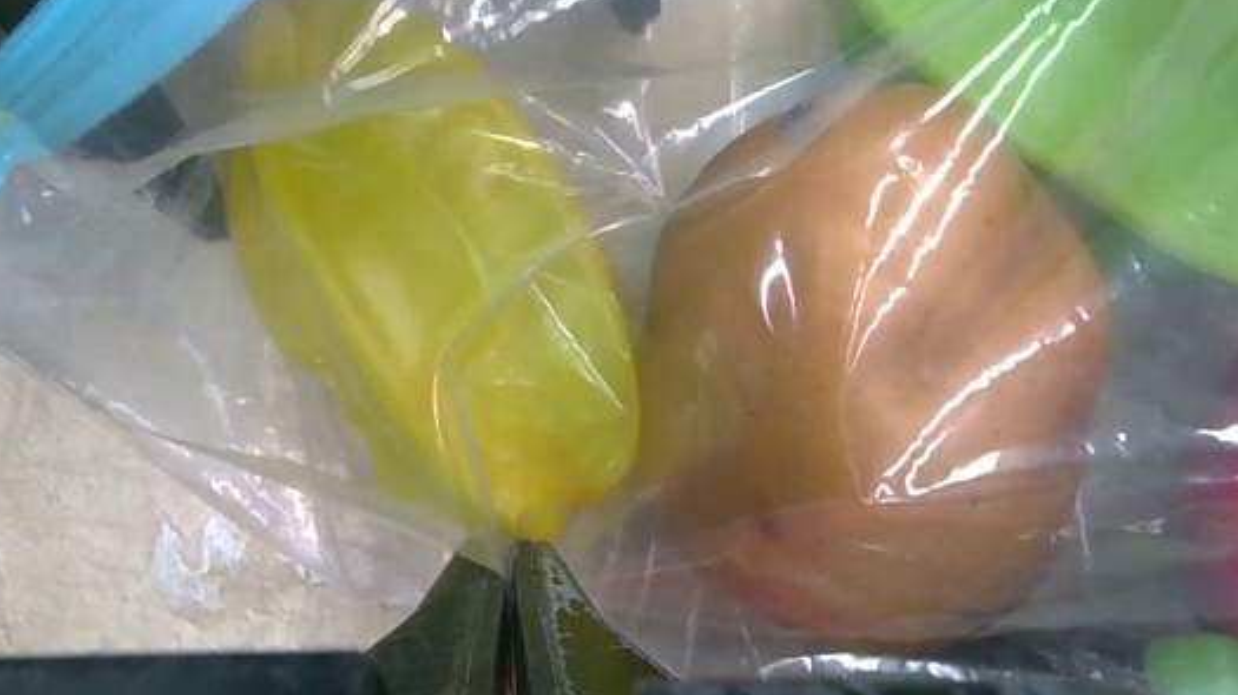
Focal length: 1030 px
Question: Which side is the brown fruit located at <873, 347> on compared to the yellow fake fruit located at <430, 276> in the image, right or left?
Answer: right

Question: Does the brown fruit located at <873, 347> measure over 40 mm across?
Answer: yes

